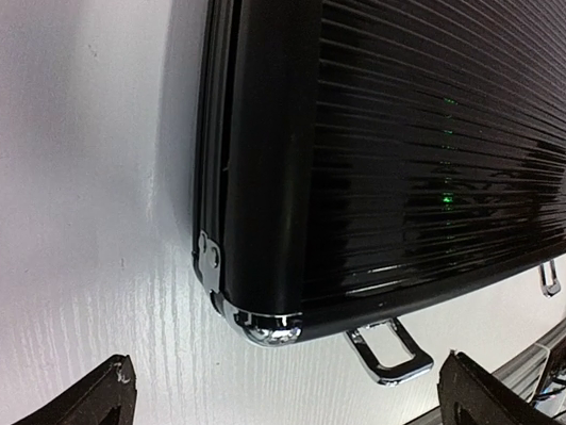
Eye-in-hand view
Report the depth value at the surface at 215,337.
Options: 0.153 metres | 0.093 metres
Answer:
0.153 metres
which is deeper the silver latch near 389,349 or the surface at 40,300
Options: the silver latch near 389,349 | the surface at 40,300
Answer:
the silver latch near 389,349
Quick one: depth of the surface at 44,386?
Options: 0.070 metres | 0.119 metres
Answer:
0.119 metres
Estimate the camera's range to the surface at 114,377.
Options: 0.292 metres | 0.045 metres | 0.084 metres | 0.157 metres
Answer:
0.084 metres
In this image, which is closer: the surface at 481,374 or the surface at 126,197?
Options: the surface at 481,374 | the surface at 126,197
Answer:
the surface at 481,374
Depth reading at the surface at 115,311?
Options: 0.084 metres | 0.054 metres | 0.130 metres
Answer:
0.130 metres
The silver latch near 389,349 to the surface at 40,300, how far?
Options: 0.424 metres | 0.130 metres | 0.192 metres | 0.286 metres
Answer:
0.192 metres
